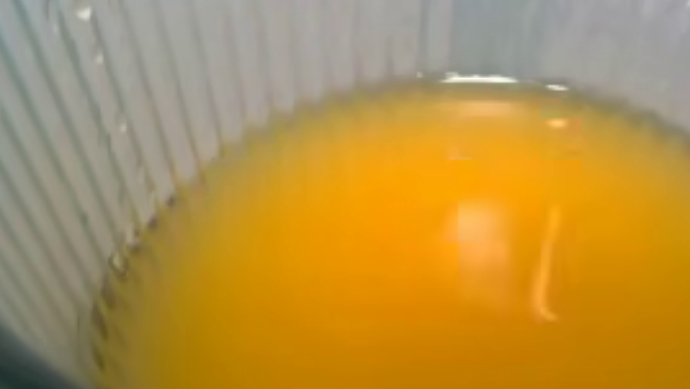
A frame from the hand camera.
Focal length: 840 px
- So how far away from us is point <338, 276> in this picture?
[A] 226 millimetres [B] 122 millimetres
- B
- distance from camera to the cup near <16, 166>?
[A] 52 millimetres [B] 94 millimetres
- B
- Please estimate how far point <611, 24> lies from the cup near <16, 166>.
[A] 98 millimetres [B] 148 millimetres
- A
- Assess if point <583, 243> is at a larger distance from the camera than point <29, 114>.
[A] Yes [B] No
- A
